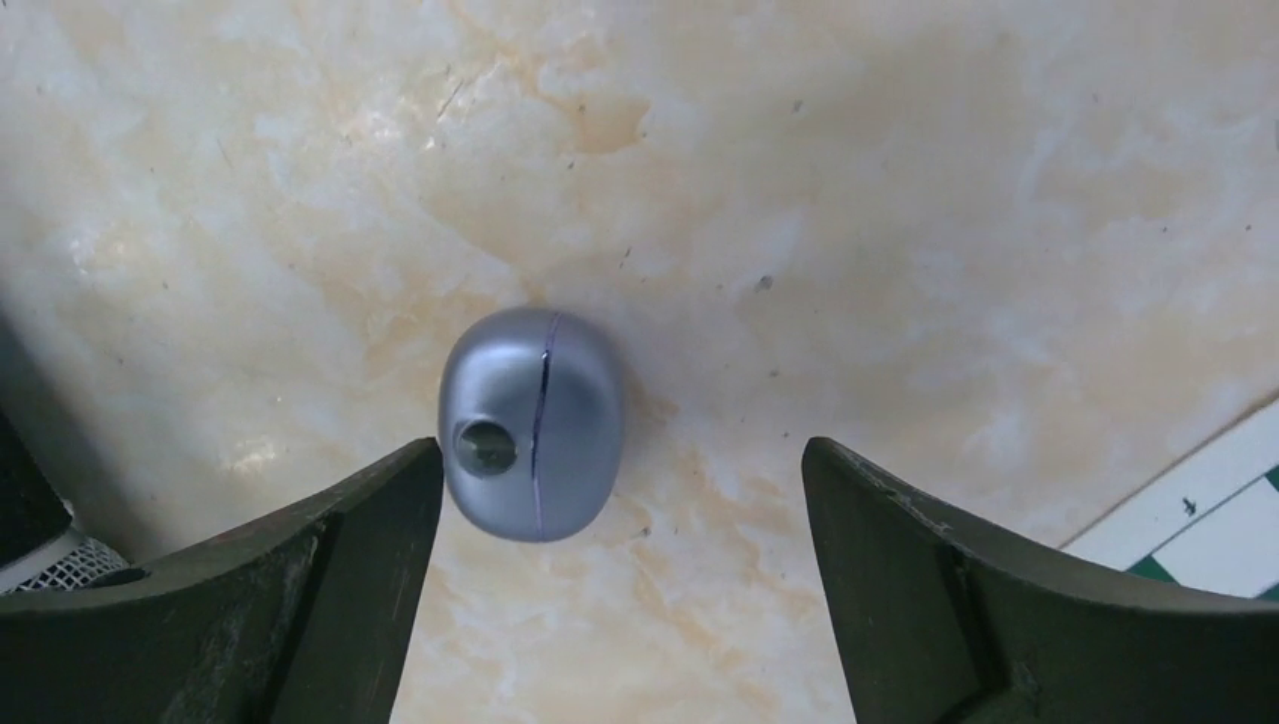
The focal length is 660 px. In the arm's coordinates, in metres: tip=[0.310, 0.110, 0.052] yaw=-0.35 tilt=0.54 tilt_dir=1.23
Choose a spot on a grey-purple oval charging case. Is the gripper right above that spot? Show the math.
Grey-purple oval charging case: pixel (530, 383)
Going straight down, the gripper lands at: (624, 419)
Gap right in the image ≈ -0.022 m
Gap up in the image ≈ 0.012 m
Image right, in the arm's axes = (cos(yaw), sin(yaw)) = (cos(-0.35), sin(-0.35)) = (0.939, -0.343)
Image up, in the arm's axes = (-sin(yaw), cos(yaw)) = (0.343, 0.939)
Move = gap right × image right + gap up × image up = -0.022 × (0.939, -0.343) + 0.012 × (0.343, 0.939) = (-0.017, 0.019) m
Goal = tip + move = (0.310, 0.110) + (-0.017, 0.019) = (0.293, 0.129) m
Length of the move = √((-0.017)² + 0.019²) = 0.025 m
Lined up (within 0.02 m)? 0.025 ≥ 0.02, so no
